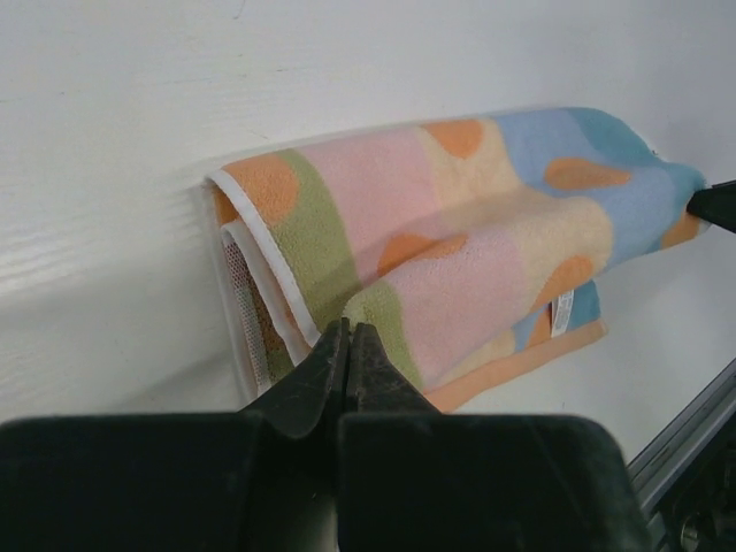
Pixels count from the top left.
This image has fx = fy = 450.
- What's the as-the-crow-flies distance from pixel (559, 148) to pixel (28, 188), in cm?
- 25.3 cm
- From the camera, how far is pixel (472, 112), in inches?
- 10.2 in
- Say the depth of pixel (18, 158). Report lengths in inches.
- 6.0 in
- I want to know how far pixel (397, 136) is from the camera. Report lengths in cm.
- 20.9 cm
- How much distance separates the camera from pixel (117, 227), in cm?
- 16.5 cm
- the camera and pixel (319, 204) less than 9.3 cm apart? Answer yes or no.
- no
